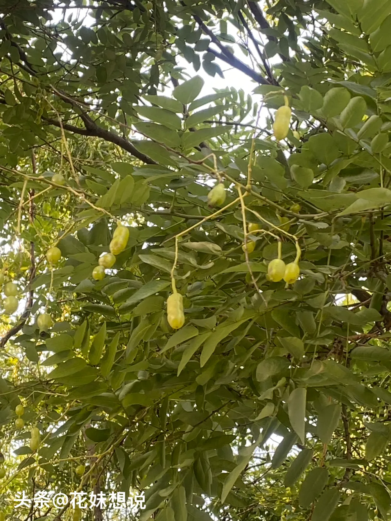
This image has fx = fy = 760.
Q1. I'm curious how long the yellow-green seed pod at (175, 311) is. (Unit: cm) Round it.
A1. 2 cm

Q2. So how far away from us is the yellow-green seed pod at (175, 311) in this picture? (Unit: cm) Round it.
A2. 49 cm

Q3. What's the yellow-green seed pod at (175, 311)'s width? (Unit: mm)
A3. 10 mm

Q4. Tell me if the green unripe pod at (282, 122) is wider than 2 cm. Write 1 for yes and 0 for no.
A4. 0

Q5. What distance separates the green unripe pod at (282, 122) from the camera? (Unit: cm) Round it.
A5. 49 cm

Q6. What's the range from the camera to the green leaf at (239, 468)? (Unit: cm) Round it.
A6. 53 cm

